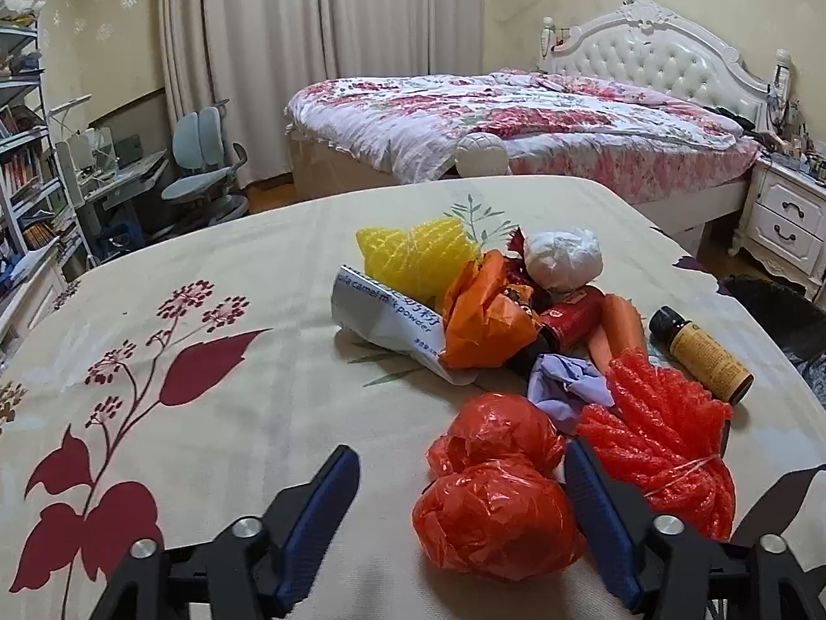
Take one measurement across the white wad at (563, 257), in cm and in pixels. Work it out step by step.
Actual size: about 3.3 cm
Edge pixels: (561, 231), (566, 292)
Apparent size = sqrt((566 - 561)^2 + (292 - 231)^2) = 61 px
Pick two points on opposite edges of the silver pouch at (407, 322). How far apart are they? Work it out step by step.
Actual size: about 2.8 cm
Edge pixels: (393, 351), (418, 302)
Apparent size = sqrt((418 - 393)^2 + (351 - 302)^2) = 55 px
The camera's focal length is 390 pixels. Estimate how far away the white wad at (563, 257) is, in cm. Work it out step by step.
Distance from the camera = focal length * actual size / apparent size = 390 * 3.3 / 61 = 21.1 cm
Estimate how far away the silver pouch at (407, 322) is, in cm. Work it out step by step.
Distance from the camera = focal length * actual size / apparent size = 390 * 2.8 / 55 = 19.9 cm
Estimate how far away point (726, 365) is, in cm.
17.1
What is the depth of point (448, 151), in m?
0.641
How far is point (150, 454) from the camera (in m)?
0.157
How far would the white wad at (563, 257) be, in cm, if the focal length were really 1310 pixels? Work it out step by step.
Distance from the camera = focal length * actual size / apparent size = 1310 * 3.3 / 61 = 70.9 cm
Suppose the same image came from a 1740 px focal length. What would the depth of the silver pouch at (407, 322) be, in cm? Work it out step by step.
Distance from the camera = focal length * actual size / apparent size = 1740 * 2.8 / 55 = 88.6 cm
